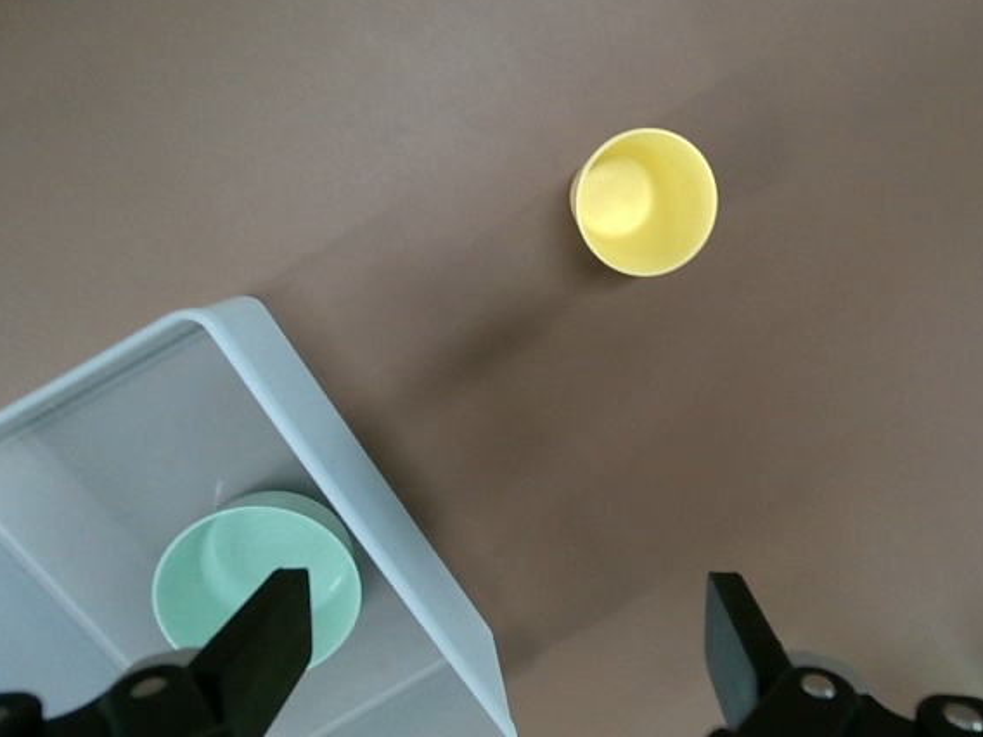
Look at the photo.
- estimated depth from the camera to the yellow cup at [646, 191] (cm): 43.1
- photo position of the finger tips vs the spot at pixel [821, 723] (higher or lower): higher
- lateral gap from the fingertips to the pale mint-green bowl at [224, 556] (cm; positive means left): +21.2
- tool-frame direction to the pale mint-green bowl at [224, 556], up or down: down
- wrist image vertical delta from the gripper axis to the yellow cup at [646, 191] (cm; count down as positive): -12.7
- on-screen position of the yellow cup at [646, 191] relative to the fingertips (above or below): above
